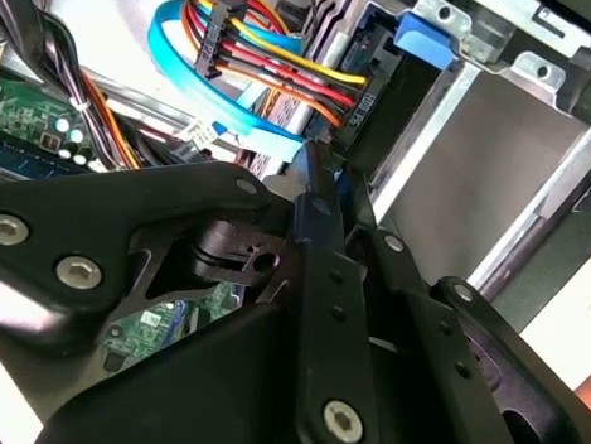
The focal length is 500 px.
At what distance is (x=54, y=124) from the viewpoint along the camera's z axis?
0.293 m

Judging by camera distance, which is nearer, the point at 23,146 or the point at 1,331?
the point at 1,331

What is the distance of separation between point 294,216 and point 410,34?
6.4 centimetres

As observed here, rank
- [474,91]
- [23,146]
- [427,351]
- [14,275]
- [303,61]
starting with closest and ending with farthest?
[14,275] < [427,351] < [303,61] < [474,91] < [23,146]

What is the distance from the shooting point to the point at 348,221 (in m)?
0.133

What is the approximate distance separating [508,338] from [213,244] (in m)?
0.067

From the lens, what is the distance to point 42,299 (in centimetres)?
6.4

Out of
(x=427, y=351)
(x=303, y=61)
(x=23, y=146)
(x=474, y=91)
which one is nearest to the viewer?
(x=427, y=351)

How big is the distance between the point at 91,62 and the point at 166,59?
0.575 ft

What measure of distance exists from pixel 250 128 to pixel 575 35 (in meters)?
0.094

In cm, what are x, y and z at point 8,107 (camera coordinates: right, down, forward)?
(-16.9, -6.7, 28.8)

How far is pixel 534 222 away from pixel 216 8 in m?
0.121

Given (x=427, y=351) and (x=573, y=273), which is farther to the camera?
(x=573, y=273)

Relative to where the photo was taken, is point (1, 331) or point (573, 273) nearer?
point (1, 331)

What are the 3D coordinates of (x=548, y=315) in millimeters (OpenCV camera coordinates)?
(208, 77, 410)

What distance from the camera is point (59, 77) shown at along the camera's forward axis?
0.224 metres

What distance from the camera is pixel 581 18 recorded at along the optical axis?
5.05 inches

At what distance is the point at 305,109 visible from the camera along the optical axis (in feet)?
0.527

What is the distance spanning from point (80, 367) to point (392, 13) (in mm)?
123

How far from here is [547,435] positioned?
9.3 cm

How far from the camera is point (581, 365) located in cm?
44.4

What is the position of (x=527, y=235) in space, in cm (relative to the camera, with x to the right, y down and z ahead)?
(7.6, 0.4, 16.4)

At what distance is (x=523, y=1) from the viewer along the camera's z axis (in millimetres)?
127
